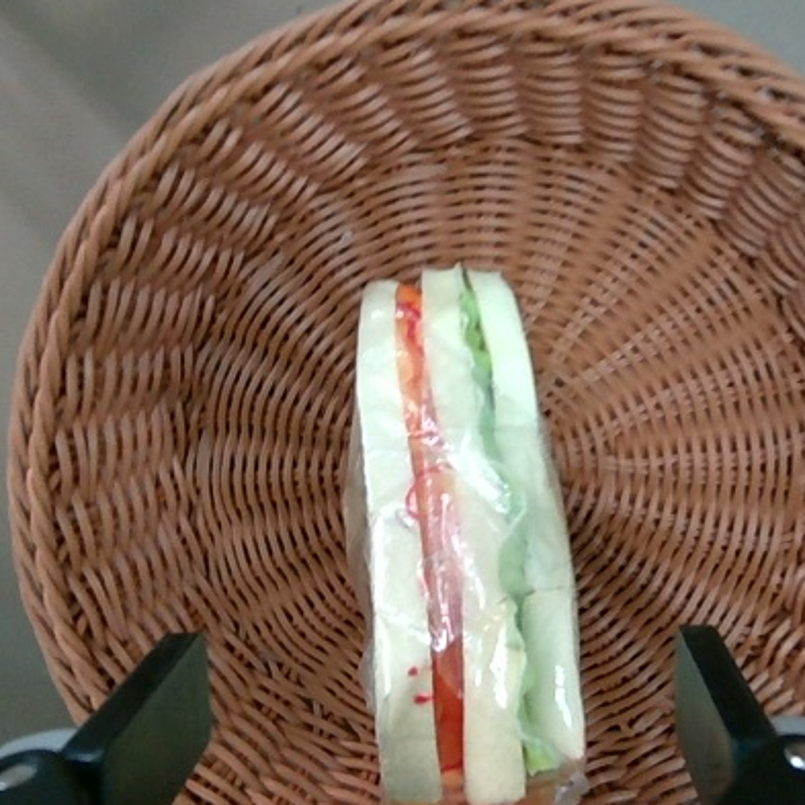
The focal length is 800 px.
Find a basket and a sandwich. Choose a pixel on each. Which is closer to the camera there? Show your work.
Basket: pixel (773, 414), depth ≈ 26.5 cm
Sandwich: pixel (474, 674), depth ≈ 17.4 cm
Comparison: 17.4 < 26.5
Closer: sandwich
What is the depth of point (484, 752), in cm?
16.8
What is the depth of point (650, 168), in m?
0.263
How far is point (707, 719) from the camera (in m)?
0.122
